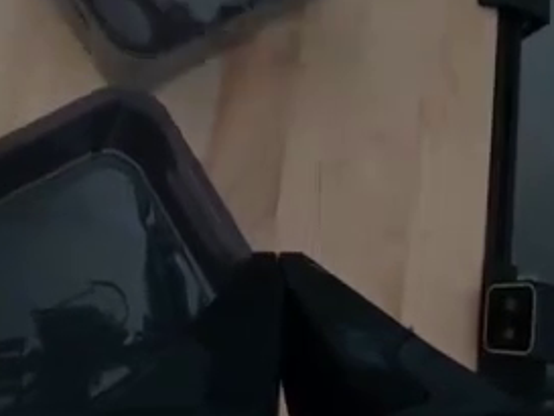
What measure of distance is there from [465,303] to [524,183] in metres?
1.156

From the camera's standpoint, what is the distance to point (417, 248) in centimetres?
45.8

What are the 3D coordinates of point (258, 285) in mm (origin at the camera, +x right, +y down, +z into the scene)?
(-3, 11, 91)

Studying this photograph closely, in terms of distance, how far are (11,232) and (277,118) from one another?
0.187 meters

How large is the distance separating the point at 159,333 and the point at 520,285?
22.6 cm

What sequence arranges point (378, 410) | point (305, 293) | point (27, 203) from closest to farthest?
point (378, 410) < point (305, 293) < point (27, 203)

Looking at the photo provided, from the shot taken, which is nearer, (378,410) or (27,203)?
(378,410)

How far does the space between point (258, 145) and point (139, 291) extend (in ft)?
0.412

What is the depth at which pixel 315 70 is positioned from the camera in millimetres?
463

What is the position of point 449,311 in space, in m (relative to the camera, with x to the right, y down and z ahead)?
(0.115, 0.069, 0.456)

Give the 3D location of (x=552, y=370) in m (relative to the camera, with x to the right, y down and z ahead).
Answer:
(0.170, 0.100, 0.426)

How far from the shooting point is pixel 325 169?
0.450 m

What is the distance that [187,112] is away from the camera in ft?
1.403

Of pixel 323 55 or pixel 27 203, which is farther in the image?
pixel 323 55

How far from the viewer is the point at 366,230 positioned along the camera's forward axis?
45.0 centimetres

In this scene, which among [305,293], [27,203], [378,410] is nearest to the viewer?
[378,410]

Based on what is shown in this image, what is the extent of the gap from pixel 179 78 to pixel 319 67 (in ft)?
0.332

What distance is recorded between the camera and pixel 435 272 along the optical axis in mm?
459

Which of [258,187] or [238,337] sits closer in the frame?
[238,337]

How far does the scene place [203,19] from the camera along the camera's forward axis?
438 mm

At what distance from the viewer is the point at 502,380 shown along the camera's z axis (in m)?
0.439

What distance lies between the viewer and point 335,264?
1.437 ft

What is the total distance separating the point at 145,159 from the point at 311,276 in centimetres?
31.7
